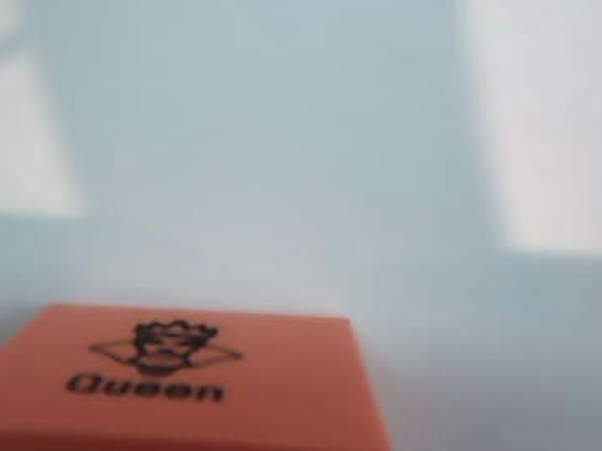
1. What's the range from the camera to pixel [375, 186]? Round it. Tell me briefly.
Pixel [375, 186] appears at a camera distance of 5 in.
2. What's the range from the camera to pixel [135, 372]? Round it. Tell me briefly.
Pixel [135, 372] appears at a camera distance of 4 in.
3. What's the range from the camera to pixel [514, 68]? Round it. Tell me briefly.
Pixel [514, 68] appears at a camera distance of 5 in.
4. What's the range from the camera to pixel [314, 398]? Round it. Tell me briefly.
Pixel [314, 398] appears at a camera distance of 4 in.
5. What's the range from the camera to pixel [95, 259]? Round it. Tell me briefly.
Pixel [95, 259] appears at a camera distance of 5 in.
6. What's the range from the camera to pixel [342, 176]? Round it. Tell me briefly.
Pixel [342, 176] appears at a camera distance of 5 in.
